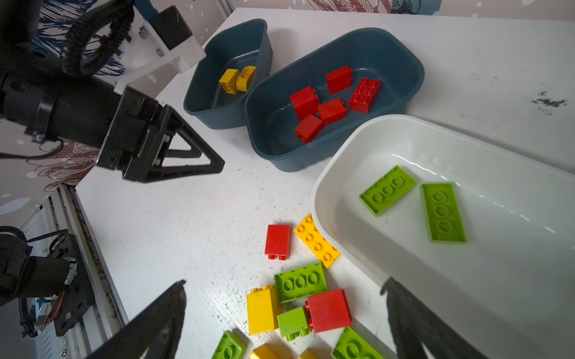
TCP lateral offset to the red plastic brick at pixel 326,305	right 4.3 cm
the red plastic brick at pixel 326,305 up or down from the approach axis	down
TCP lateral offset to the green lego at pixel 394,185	right 13.7 cm
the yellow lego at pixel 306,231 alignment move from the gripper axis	right 2.9 cm; down 9.8 cm
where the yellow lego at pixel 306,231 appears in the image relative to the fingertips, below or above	above
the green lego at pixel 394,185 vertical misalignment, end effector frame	down 3.6 cm
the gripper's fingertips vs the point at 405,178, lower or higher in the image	lower
